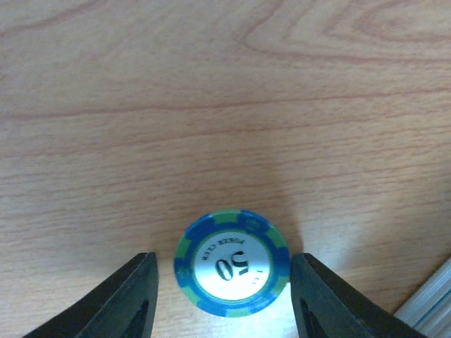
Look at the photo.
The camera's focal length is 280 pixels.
* **the blue-green poker chip grip opening:** 4cm
